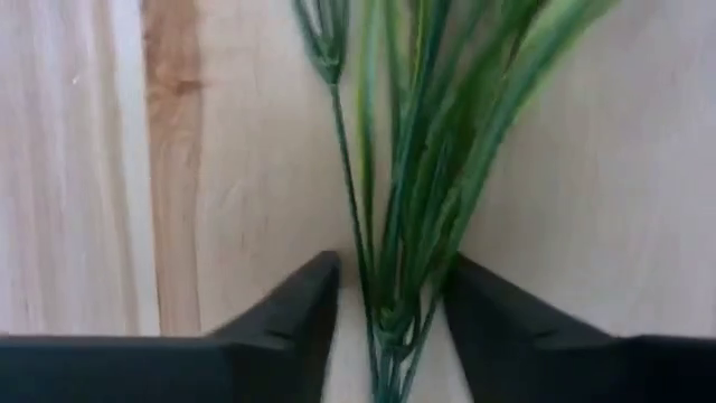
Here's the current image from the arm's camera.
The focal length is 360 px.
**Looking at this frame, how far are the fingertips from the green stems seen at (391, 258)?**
It measures 0.7 centimeters.

